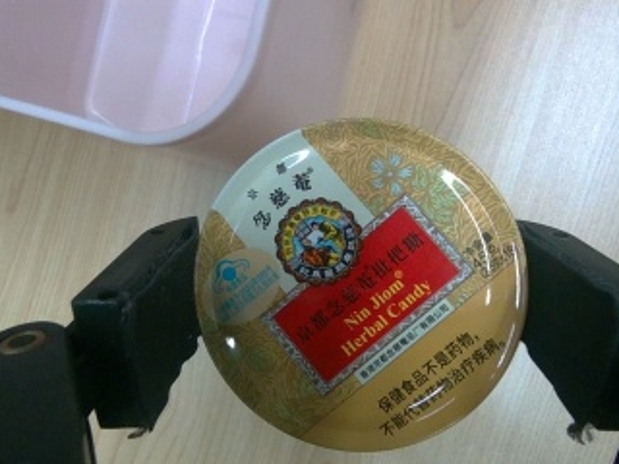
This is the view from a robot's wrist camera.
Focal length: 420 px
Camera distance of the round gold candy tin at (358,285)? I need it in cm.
8.3 centimeters
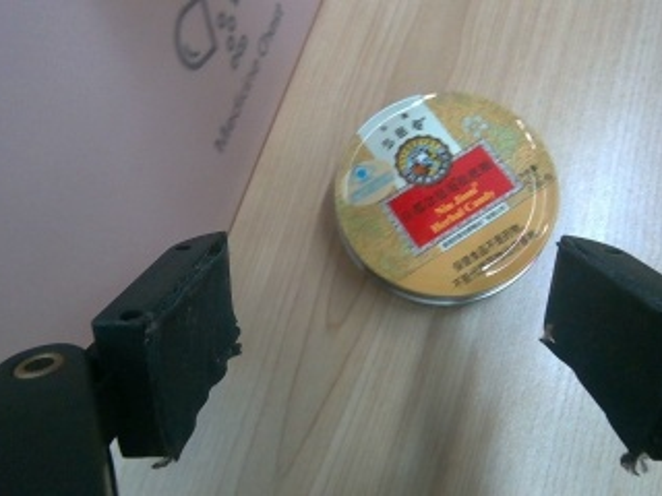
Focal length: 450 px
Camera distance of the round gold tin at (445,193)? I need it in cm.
14.1 centimeters
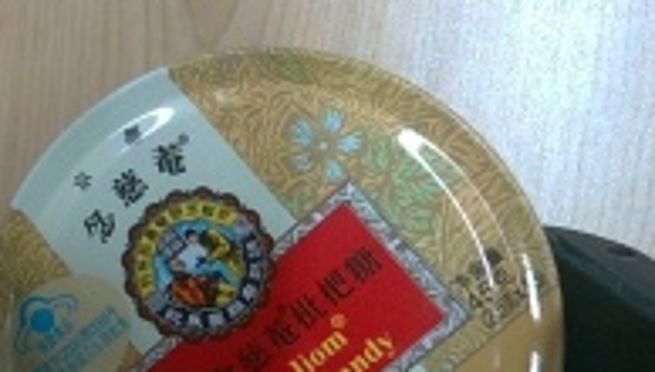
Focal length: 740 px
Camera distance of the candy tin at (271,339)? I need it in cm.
8.2 centimeters
